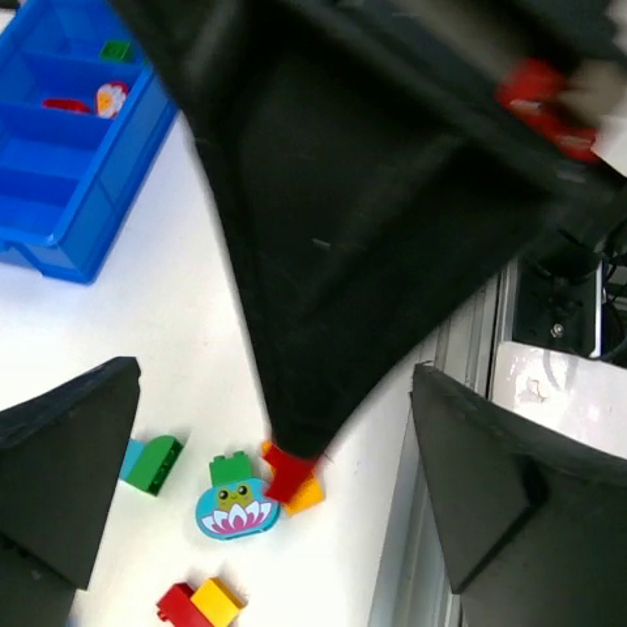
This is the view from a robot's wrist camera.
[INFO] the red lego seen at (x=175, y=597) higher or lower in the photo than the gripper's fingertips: lower
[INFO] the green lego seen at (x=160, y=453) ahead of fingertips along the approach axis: 0.093 m
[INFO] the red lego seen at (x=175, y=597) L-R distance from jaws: 0.077 m to the left
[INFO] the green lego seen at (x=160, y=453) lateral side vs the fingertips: left
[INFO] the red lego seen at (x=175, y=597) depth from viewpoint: 0.364 m
